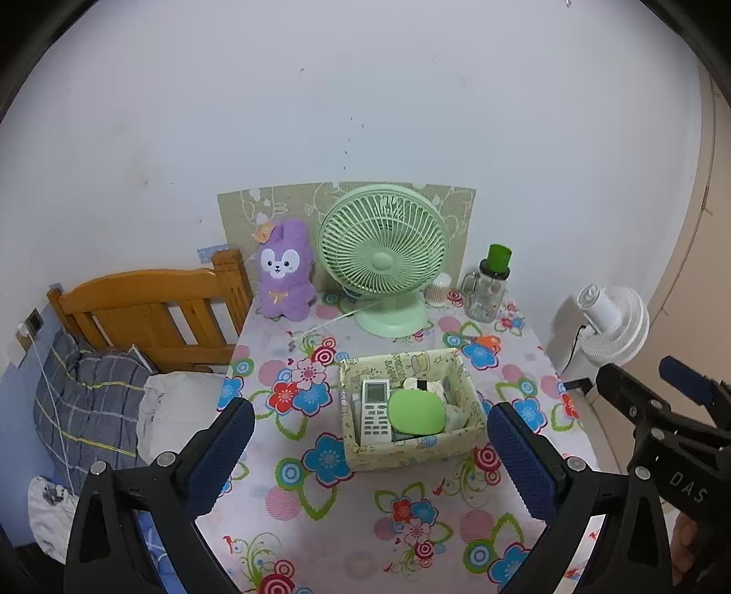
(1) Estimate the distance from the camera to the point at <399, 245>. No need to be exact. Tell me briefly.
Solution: I'd say 41cm.
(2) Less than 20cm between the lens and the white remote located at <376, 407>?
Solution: no
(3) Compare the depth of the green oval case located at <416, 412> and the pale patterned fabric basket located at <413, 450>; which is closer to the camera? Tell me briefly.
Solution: The pale patterned fabric basket, it seems.
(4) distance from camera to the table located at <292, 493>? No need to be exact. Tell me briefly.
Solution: It's 35cm away.
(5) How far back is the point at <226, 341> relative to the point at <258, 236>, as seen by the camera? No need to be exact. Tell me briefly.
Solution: Close to 23cm.
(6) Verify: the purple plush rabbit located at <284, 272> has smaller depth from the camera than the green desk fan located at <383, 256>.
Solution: no
